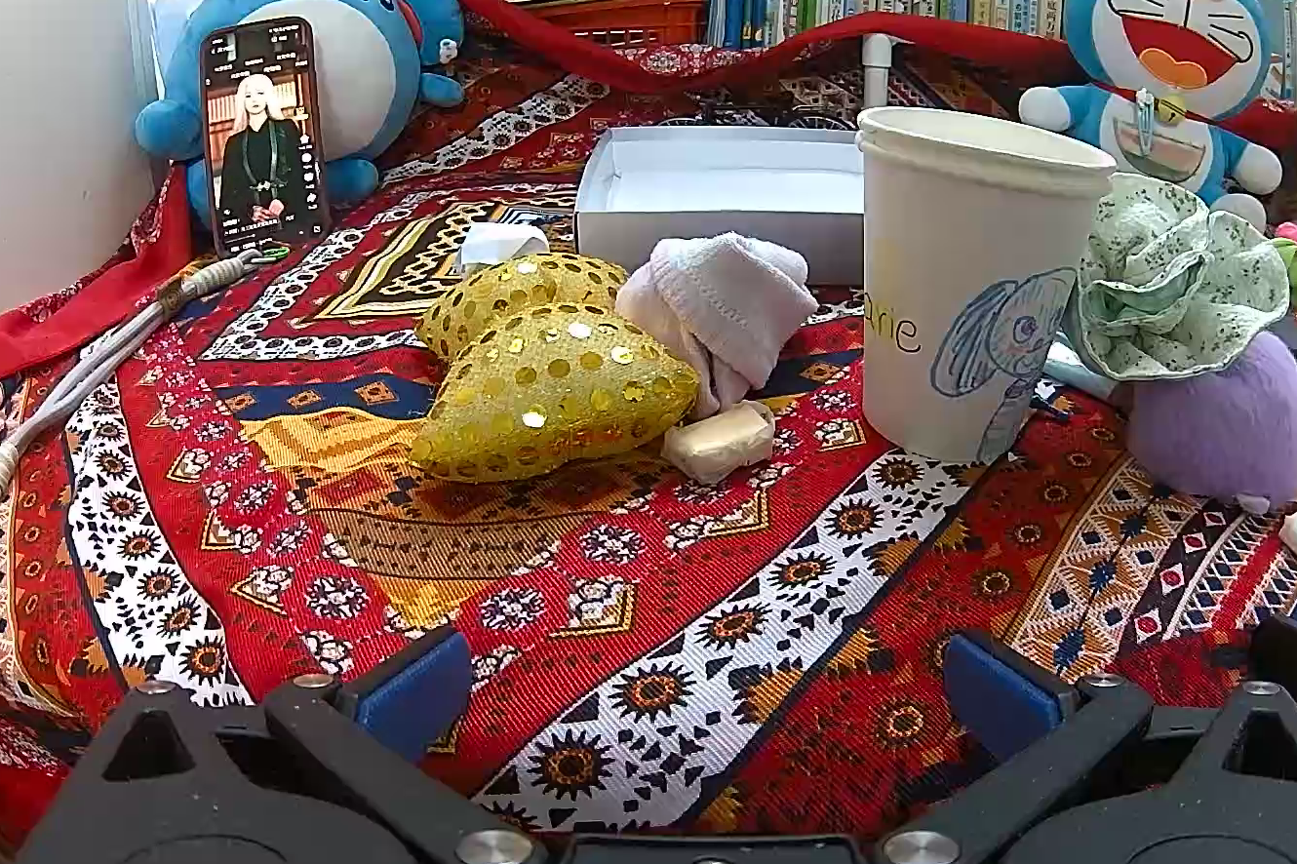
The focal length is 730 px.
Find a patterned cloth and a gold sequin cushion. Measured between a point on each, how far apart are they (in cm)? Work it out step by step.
Patterned cloth: at (729, 655), depth ≈ 15.4 cm
Gold sequin cushion: at (568, 382), depth ≈ 19.0 cm
Offset across the image ≈ 7.6 cm
Depth offset = 19.0 − 15.4 = 3.6 cm
Distance = √(offset across the image² + depth offset²) = √(7.6² + 3.6²) = 8.4 cm
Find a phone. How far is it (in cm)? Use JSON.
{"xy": [258, 69], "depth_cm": 35.3}
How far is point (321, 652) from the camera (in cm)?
14.7
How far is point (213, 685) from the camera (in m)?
0.13
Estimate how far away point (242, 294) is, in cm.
32.0
